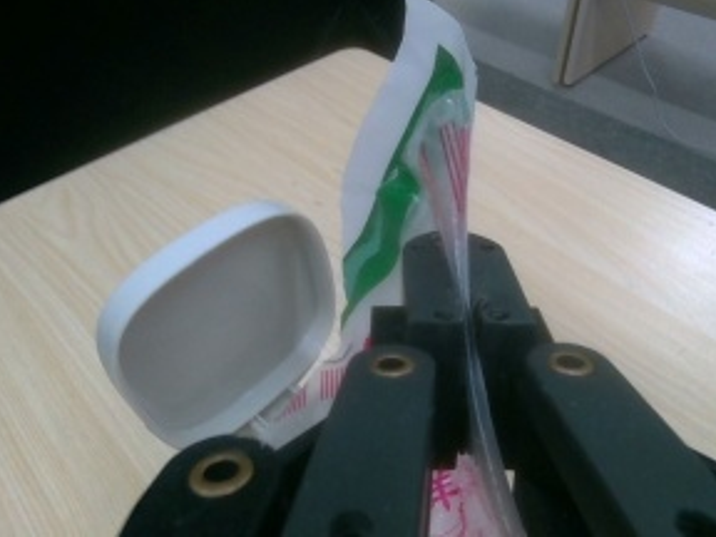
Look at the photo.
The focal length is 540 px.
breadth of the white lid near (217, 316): 7.3 cm.
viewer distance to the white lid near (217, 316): 16.6 cm.
